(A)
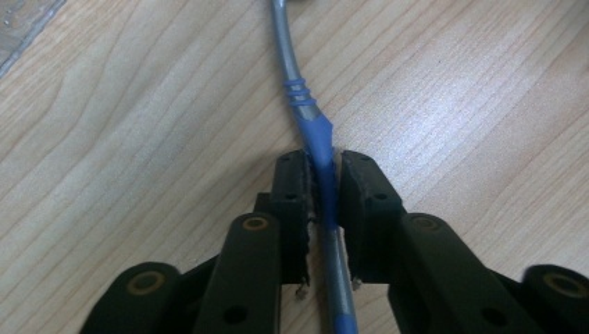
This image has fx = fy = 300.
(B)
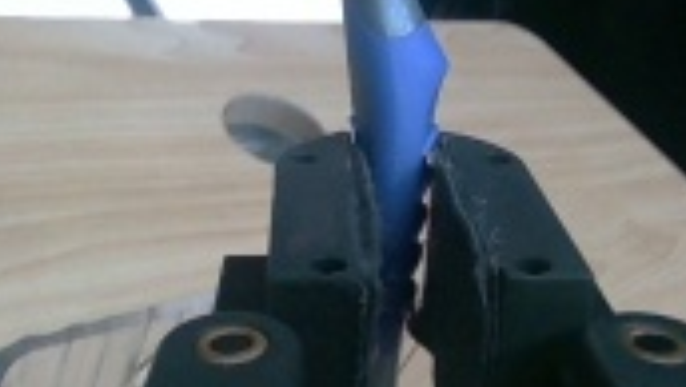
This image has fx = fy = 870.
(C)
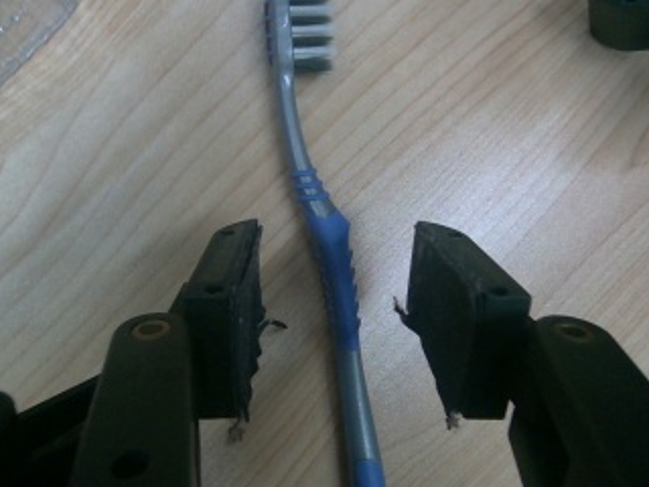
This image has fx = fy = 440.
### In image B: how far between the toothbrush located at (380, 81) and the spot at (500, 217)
about 2.2 cm

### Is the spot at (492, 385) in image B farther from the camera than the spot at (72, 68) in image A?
no

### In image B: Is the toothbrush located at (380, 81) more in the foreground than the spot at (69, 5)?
yes

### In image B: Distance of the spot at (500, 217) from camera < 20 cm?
yes

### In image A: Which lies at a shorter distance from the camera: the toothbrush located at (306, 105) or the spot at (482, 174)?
the toothbrush located at (306, 105)

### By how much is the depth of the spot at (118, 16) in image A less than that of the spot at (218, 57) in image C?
2.3 cm

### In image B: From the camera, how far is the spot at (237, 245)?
about 32.1 cm

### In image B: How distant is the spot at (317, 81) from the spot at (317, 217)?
about 34.2 cm

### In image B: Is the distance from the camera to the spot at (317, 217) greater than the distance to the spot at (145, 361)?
no

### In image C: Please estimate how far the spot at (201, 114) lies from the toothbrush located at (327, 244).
about 5.2 cm

